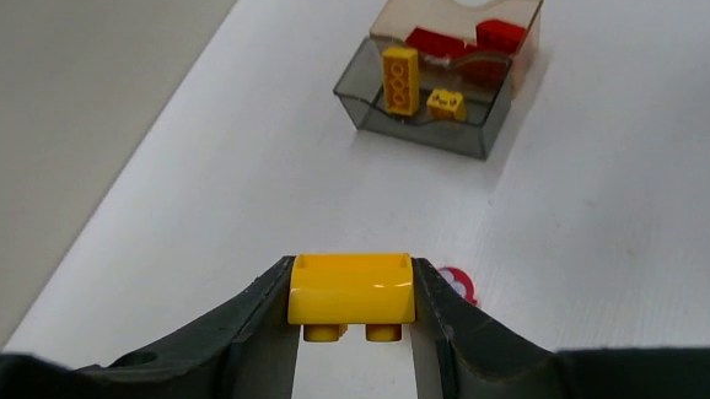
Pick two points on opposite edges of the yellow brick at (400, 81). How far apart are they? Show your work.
Physical size ~ 3.7 cm
Endpoints: (383, 81), (418, 81)
Size in the image = 418 - 383 = 35 px
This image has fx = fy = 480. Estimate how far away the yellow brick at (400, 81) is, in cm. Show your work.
Distance = focal length * physical size / size in the image = 480 * 3.7 / 35 = 50.7 cm
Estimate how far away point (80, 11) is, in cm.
52.1
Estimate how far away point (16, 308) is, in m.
0.536
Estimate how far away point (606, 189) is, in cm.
42.3
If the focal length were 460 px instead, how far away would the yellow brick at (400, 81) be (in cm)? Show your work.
Distance = focal length * physical size / size in the image = 460 * 3.7 / 35 = 48.6 cm
